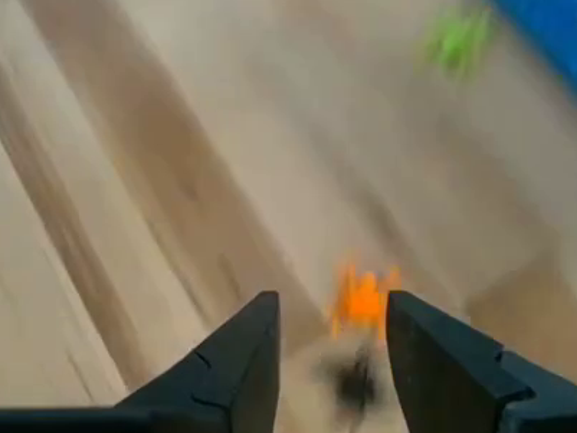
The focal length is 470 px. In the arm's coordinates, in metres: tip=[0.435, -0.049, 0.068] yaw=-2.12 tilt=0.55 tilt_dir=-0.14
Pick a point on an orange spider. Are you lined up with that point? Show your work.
Orange spider: pixel (361, 295)
Where the gripper would land: (367, 306)
Gap right in the picture ≈ -0.002 m
Gap up in the picture ≈ 0.005 m
Picture right, in the arm's axes = (cos(yaw), sin(yaw)) = (cos(-2.12), sin(-2.12)) = (-0.522, -0.853)
Picture up, in the arm's axes = (-sin(yaw), cos(yaw)) = (0.853, -0.522)
Move = gap right * picture right + gap up * picture up = -0.002 * (-0.522, -0.853) + 0.005 * (0.853, -0.522) = (0.005, -0.001) m
New position = tip + move = (0.435, -0.049) + (0.005, -0.001) = (0.440, -0.050) m
Length of the move = sqrt(0.005^2 + (-0.001)^2) = 0.005 m
Lined up (within 0.02 m)? 0.005 < 0.02, so yes
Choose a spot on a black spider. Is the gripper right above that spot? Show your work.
Black spider: pixel (351, 383)
Where the gripper would land: (367, 306)
Gap right in the picture ≈ -0.007 m
Gap up in the picture ≈ -0.029 m
Picture right, in the arm's axes = (cos(yaw), sin(yaw)) = (cos(-2.12), sin(-2.12)) = (-0.522, -0.853)
Picture up, in the arm's axes = (-sin(yaw), cos(yaw)) = (0.853, -0.522)
Move = gap right * picture right + gap up * picture up = -0.007 * (-0.522, -0.853) + (-0.029) * (0.853, -0.522) = (-0.021, 0.021) m
New position = tip + move = (0.435, -0.049) + (-0.021, 0.021) = (0.414, -0.028) m
Length of the move = sqrt((-0.021)^2 + 0.021^2) = 0.030 m
Lined up (within 0.02 m)? 0.030 >= 0.02, so no
